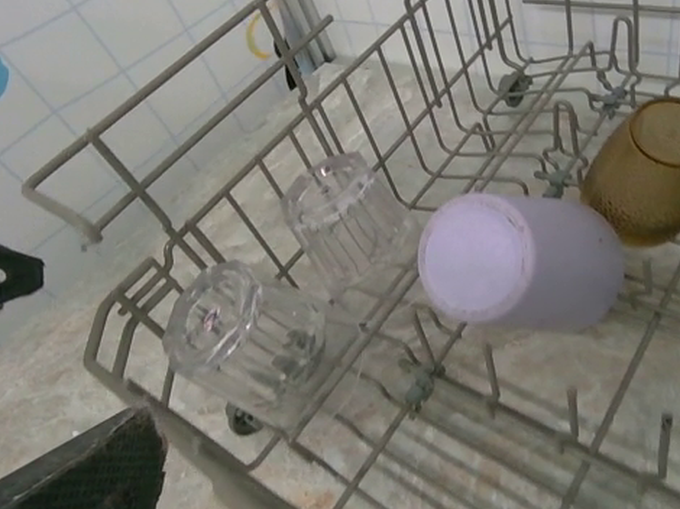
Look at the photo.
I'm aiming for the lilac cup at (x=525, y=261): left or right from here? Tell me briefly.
Should be right.

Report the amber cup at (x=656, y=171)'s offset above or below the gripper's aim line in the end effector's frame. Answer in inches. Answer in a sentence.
Shift 1.4 inches down.

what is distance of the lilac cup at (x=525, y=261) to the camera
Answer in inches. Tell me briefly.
Estimated at 9.7 inches.

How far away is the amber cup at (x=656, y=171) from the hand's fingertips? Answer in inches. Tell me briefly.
10.2 inches in a straight line.

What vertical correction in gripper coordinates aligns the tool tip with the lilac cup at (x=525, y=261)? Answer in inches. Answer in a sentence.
It's 1.9 inches down in the gripper's frame.

